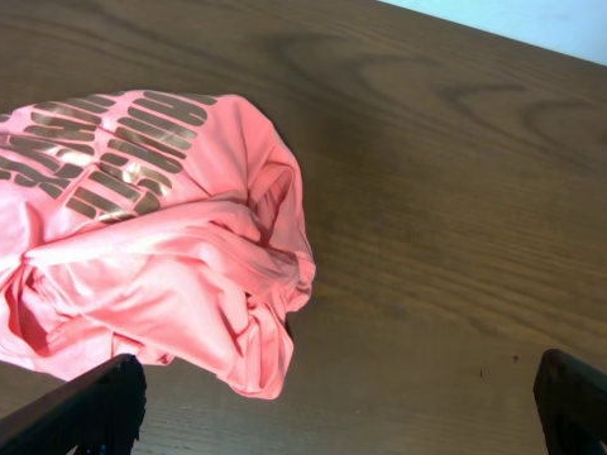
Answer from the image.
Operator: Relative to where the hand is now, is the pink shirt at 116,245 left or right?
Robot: Left
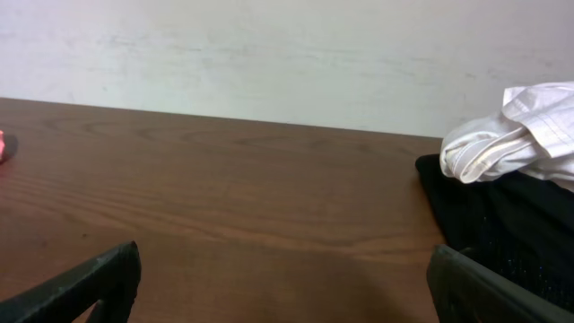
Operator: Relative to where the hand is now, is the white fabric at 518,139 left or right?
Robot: Right
